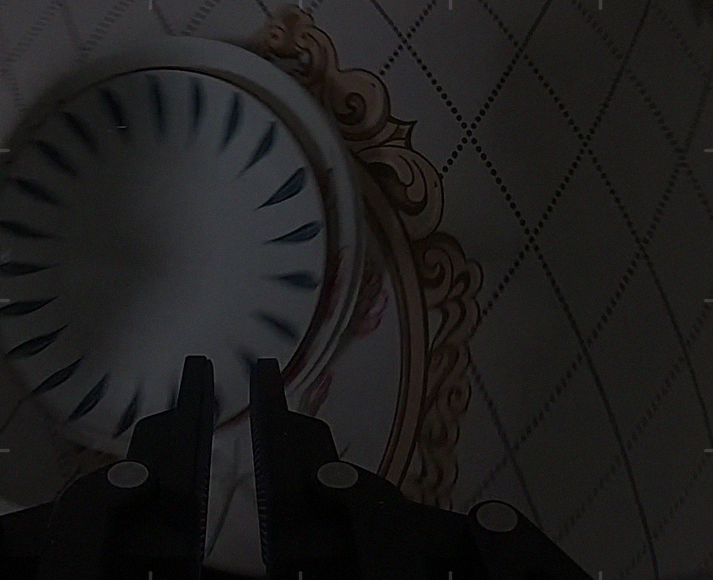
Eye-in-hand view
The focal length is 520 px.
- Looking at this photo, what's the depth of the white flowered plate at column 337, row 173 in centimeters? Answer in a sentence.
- From the lens, the white flowered plate at column 337, row 173 is about 22.4 cm away.
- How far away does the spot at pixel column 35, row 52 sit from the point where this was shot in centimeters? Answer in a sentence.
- The distance between the lens and the spot at pixel column 35, row 52 is 28.3 cm.
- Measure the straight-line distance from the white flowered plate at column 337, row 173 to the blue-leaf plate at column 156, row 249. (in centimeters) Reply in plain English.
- Straight-line distance, the white flowered plate at column 337, row 173 to the blue-leaf plate at column 156, row 249: 10.0 cm.
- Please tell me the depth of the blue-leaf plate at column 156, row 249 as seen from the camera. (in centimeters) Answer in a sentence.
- The camera is separated from the blue-leaf plate at column 156, row 249 by 24.7 cm.
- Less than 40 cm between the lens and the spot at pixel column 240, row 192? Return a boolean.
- True
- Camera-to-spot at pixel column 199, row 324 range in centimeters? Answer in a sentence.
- From the viewpoint of this photo, the spot at pixel column 199, row 324 is 24.2 cm away.
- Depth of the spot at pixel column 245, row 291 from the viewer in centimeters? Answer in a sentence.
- From the lens, the spot at pixel column 245, row 291 is about 24.0 cm away.
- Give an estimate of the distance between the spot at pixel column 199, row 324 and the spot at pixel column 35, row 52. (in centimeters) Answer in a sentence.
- A straight line from the spot at pixel column 199, row 324 to the spot at pixel column 35, row 52 would be 23.6 cm long.
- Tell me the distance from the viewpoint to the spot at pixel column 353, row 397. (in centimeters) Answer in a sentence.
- The distance from the camera to the spot at pixel column 353, row 397 is 26.2 cm.
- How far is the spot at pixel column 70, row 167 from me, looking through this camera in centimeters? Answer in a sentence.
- The camera sees the spot at pixel column 70, row 167 at a depth of 23.7 cm.
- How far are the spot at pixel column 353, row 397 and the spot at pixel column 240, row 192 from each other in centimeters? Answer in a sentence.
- The spot at pixel column 240, row 192 lies at a distance from the spot at pixel column 353, row 397 of about 11.7 cm.
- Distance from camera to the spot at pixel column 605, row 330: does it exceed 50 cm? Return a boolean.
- False
